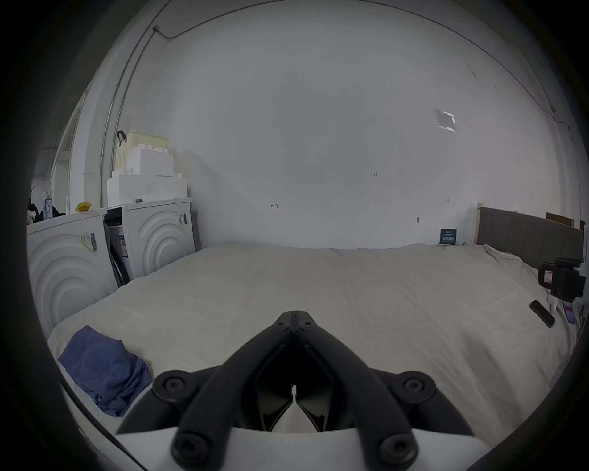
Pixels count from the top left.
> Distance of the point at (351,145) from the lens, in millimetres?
985 mm.
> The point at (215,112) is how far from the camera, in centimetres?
104.1 cm.
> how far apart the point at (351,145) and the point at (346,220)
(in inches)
19.4 in.
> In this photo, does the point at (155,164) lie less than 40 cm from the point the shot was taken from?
No.
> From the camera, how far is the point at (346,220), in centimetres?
108.9 cm.
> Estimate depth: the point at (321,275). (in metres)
0.668 m.
